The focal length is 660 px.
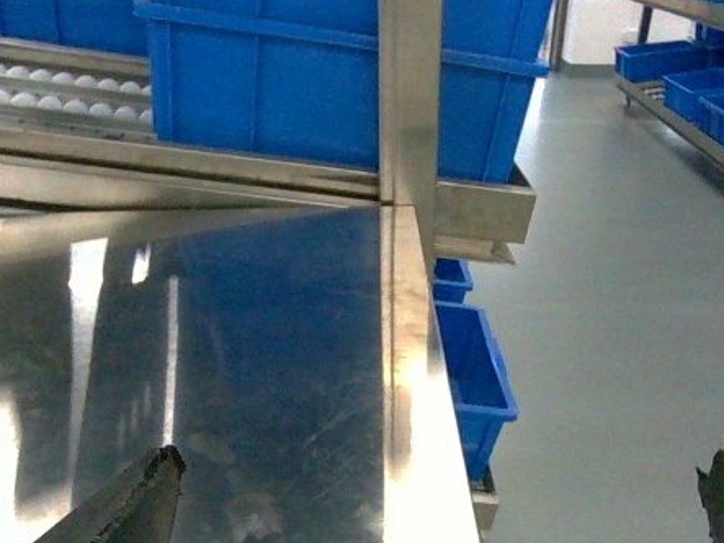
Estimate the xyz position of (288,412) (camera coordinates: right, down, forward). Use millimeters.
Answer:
(-49, 95, 435)

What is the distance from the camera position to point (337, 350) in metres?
0.50

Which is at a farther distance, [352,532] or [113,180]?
[113,180]

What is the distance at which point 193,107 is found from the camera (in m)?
0.82

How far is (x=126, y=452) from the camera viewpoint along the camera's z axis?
40.3 centimetres

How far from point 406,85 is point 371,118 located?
11.9 cm

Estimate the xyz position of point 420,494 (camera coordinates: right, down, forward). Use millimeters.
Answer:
(33, 128, 365)

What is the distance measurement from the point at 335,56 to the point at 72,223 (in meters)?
0.35

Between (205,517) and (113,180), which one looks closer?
(205,517)

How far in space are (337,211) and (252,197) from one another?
104 mm

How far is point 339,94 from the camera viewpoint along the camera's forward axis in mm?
801

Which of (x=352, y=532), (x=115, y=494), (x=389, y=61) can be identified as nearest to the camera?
(x=115, y=494)

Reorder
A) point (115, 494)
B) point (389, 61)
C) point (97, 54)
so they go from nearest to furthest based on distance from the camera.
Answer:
1. point (115, 494)
2. point (389, 61)
3. point (97, 54)

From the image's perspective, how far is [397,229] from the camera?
27.94 inches

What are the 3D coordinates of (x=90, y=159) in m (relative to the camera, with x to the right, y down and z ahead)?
(-0.321, -0.132, 0.792)

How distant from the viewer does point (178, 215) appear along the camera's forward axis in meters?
0.75

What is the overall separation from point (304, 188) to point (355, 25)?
195 mm

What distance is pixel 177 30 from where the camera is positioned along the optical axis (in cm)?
77.7

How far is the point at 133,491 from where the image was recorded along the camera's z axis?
3.44 inches

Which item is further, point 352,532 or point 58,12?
point 58,12

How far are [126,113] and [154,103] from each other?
0.20 meters

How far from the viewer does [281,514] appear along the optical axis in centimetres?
35.5

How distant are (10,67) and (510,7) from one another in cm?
85.7
